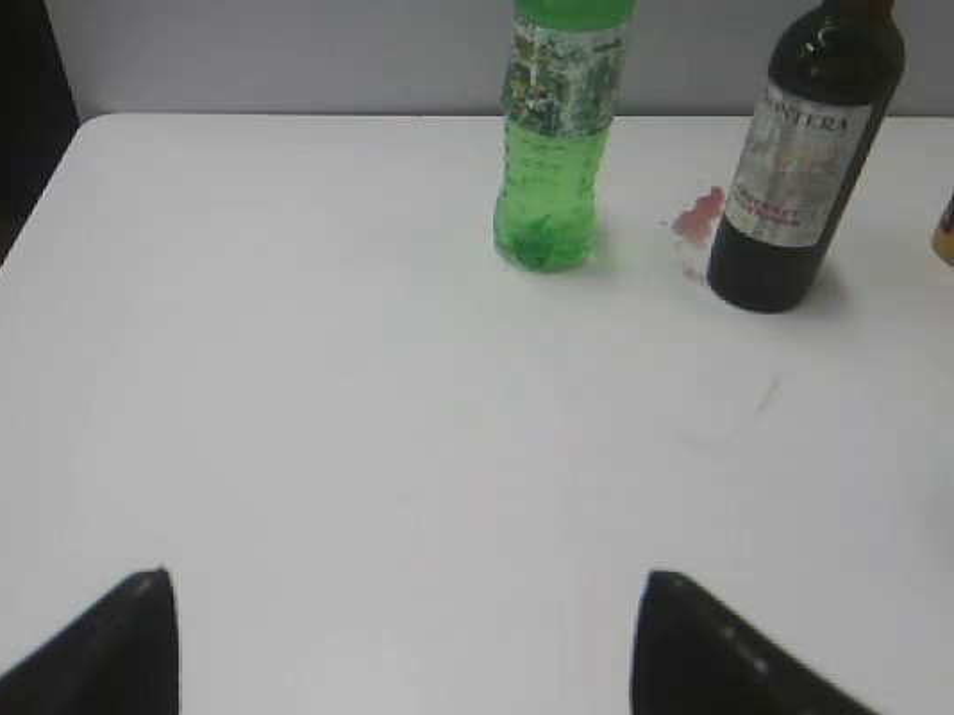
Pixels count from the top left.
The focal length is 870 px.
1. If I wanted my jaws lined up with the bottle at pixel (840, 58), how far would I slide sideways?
199mm right.
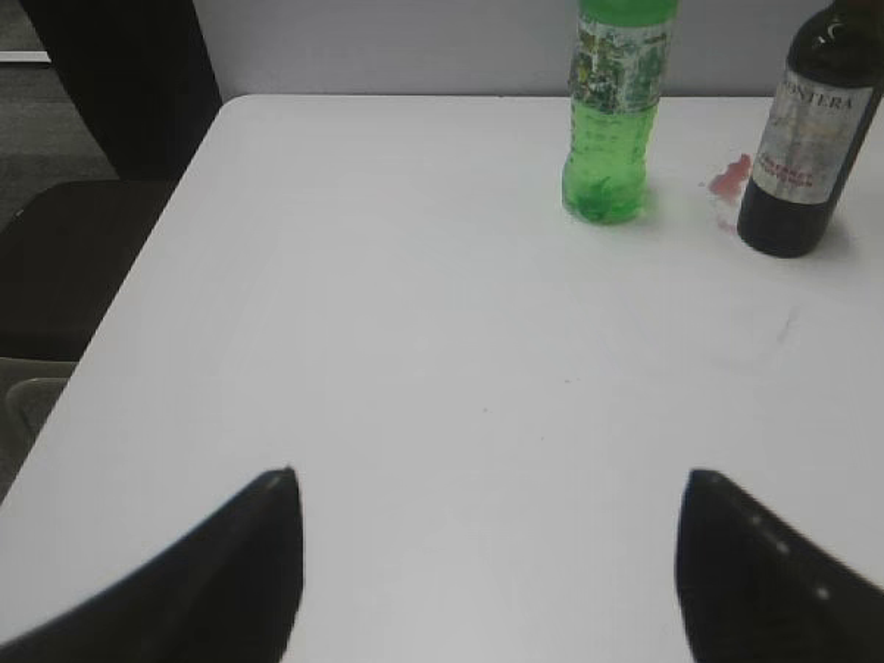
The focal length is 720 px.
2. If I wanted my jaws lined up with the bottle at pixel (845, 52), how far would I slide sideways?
198mm right.
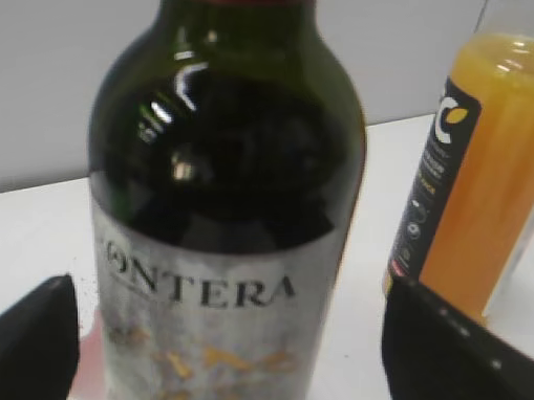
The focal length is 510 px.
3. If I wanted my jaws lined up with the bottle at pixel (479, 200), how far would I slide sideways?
102mm right.
